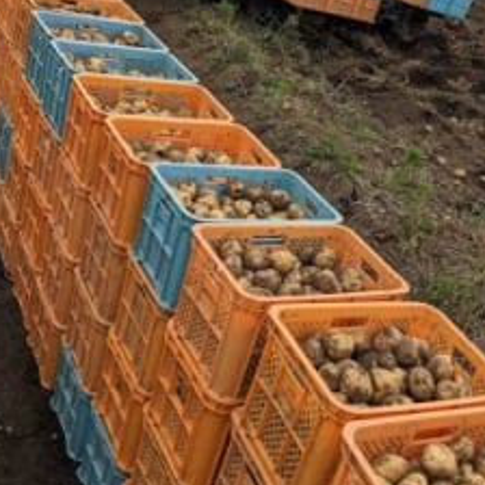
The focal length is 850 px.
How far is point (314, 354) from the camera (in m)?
2.59
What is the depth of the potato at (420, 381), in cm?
261.5
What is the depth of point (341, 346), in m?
2.61
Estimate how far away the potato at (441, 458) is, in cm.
226.4
